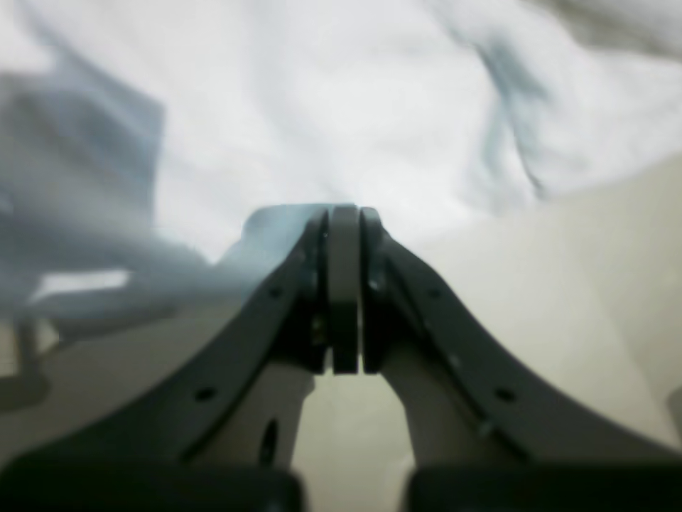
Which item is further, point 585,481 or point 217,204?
point 217,204

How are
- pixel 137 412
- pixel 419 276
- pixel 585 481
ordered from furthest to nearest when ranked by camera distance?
pixel 419 276
pixel 137 412
pixel 585 481

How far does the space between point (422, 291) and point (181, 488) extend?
0.184ft

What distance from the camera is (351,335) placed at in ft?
0.313

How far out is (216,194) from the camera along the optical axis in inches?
5.40

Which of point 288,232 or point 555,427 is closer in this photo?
point 555,427

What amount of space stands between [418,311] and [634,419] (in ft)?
0.868

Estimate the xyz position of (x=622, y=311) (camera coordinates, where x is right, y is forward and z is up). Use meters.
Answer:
(0.142, 0.183, -0.028)

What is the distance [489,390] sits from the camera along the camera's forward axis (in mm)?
57

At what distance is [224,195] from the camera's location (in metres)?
0.138

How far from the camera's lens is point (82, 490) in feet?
0.128

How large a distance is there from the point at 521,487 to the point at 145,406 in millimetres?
50

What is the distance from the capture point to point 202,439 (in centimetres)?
5.1

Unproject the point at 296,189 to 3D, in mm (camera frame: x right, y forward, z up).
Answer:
(-15, 141, 24)

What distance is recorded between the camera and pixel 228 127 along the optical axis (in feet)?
0.428

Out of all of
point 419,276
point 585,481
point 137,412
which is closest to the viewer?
point 585,481

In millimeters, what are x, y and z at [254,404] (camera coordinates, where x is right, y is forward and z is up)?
(-14, 64, -24)

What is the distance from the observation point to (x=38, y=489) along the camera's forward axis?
0.040 metres

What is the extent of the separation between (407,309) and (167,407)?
0.046 meters

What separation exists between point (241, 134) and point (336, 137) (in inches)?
1.25

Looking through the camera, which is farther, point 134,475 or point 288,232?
point 288,232

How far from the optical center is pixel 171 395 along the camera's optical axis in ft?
0.196

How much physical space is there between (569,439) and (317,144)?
0.116 metres
